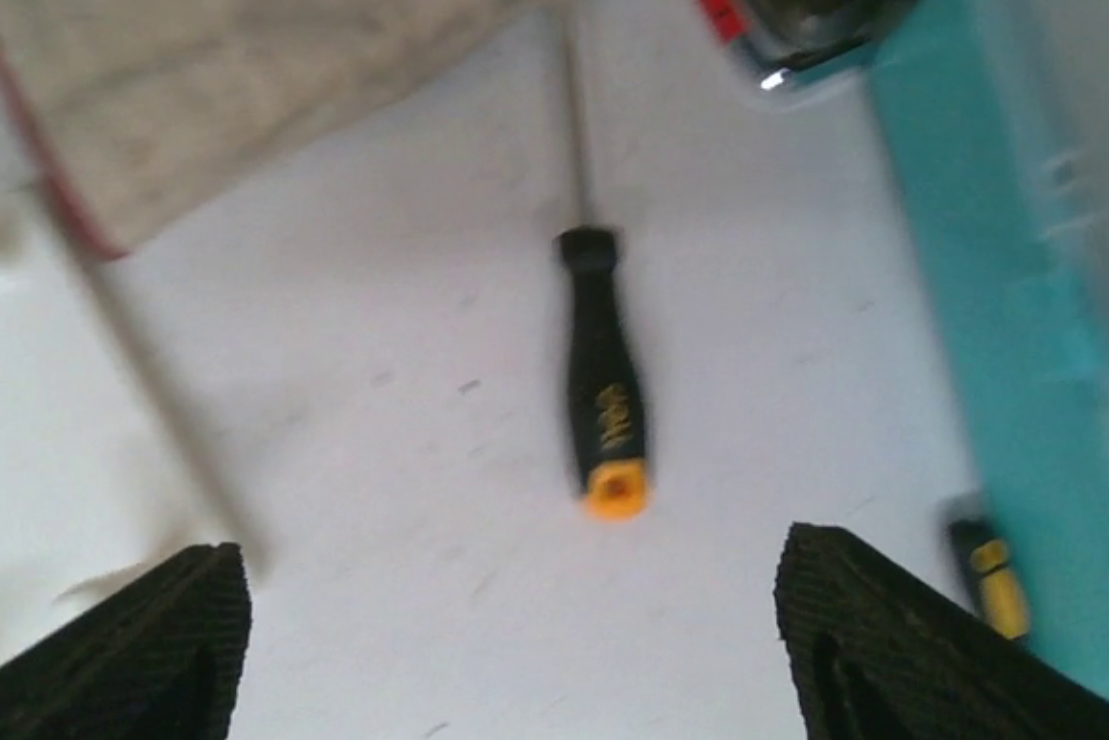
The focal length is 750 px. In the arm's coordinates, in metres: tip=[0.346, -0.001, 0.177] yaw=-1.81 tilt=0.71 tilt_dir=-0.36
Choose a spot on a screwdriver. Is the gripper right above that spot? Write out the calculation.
Screwdriver: at (606, 412)
Where the gripper would land: (458, 523)
Error right in the picture ≈ 0.047 m
Error up in the picture ≈ 0.035 m
Picture right, in the arm's axes = (cos(yaw), sin(yaw)) = (cos(-1.81), sin(-1.81)) = (-0.237, -0.972)
Picture up, in the arm's axes = (-sin(yaw), cos(yaw)) = (0.972, -0.237)
Move = error right × picture right + error up × picture up = 0.047 × (-0.237, -0.972) + 0.035 × (0.972, -0.237) = (0.023, -0.054) m
New position = tip + move = (0.346, -0.001) + (0.023, -0.054) = (0.369, -0.055) m
Length of the move = √(0.023² + (-0.054)²) = 0.059 m
Lined up (within 0.02 m)? 0.059 ≥ 0.02, so no
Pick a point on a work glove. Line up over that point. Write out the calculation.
Work glove: at (231, 4)
Where the gripper would land: (458, 523)
Error right in the picture ≈ -0.084 m
Error up in the picture ≈ 0.181 m
Picture right, in the arm's axes = (cos(yaw), sin(yaw)) = (cos(-1.81), sin(-1.81)) = (-0.237, -0.972)
Picture up, in the arm's axes = (-sin(yaw), cos(yaw)) = (0.972, -0.237)
Move = error right × picture right + error up × picture up = -0.084 × (-0.237, -0.972) + 0.181 × (0.972, -0.237) = (0.196, 0.039) m
New position = tip + move = (0.346, -0.001) + (0.196, 0.039) = (0.542, 0.038) m
Length of the move = √(0.196² + 0.039²) = 0.200 m
Lined up already (within 0.02 m)? 0.200 ≥ 0.02, so no
